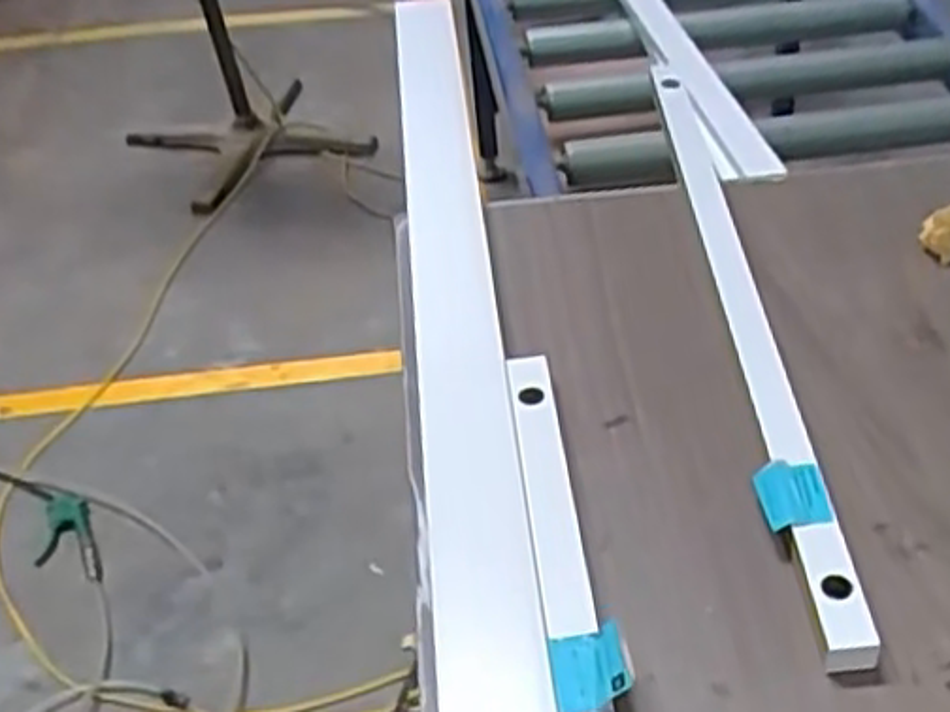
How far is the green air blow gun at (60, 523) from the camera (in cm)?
177.4
